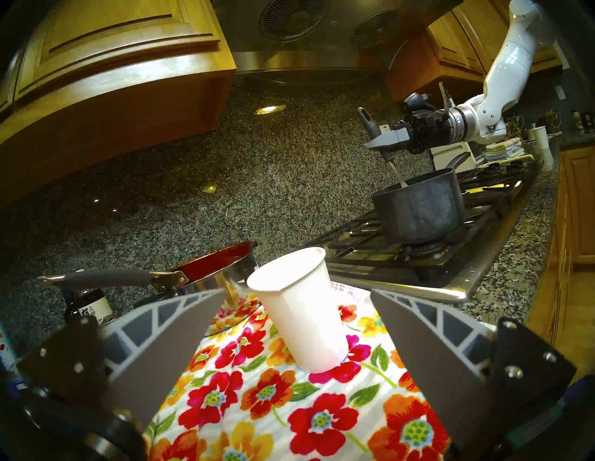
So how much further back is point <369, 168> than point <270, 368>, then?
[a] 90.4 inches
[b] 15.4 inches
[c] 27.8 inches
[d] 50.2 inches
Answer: [c]
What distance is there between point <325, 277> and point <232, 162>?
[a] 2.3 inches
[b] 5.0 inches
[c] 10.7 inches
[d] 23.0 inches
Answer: [d]
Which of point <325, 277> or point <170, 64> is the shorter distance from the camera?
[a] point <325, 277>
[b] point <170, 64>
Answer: [a]
